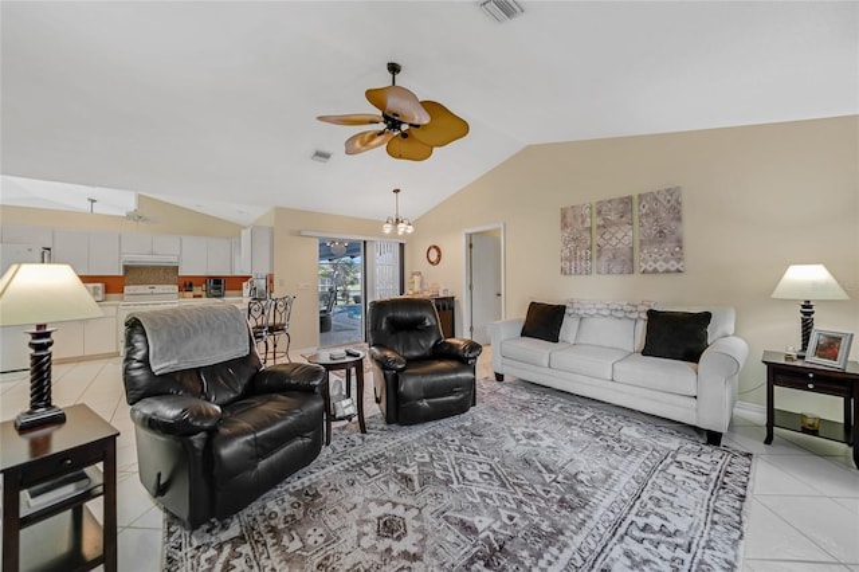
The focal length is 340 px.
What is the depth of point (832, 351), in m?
2.309
